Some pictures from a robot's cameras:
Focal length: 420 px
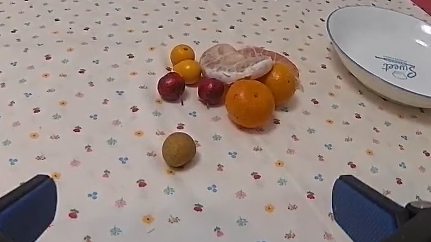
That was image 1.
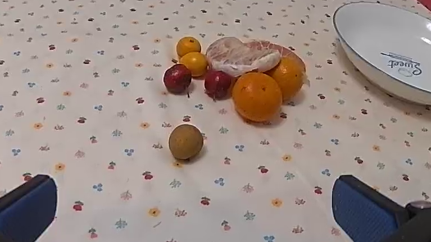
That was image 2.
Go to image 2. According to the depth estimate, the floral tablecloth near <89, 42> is 436mm from the camera.
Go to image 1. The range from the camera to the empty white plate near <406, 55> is 501mm.
